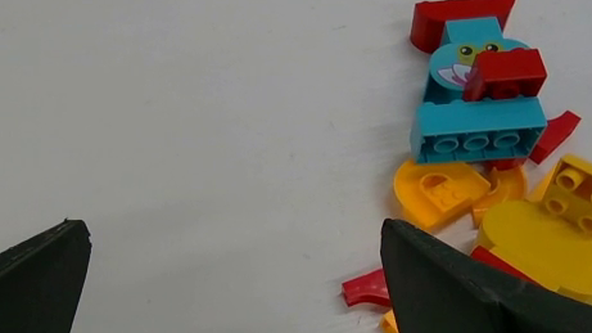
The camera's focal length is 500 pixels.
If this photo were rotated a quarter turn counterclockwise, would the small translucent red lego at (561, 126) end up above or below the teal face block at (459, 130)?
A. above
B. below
A
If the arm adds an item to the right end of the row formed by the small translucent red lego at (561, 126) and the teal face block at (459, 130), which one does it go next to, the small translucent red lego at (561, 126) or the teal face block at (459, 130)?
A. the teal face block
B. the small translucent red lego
B
